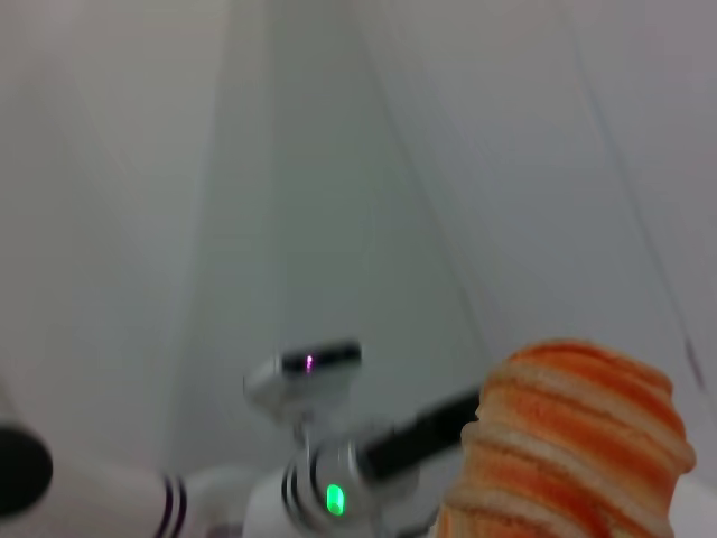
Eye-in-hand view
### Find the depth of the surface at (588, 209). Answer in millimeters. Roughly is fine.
around 646mm

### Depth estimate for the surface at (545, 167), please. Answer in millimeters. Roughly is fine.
around 672mm

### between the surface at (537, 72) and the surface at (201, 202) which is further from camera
the surface at (201, 202)

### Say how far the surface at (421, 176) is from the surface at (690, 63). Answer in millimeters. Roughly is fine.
around 341mm

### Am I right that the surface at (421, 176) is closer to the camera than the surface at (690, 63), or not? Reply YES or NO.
NO

